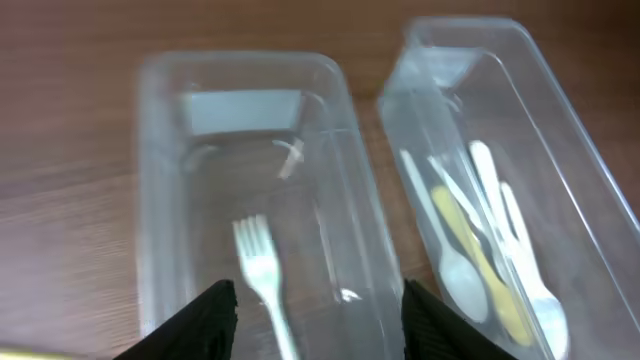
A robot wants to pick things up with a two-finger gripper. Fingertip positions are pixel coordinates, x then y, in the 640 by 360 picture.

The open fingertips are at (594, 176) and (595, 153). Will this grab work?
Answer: Yes

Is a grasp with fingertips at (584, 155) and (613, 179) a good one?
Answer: No

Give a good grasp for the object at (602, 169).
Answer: [[575, 166], [576, 145]]

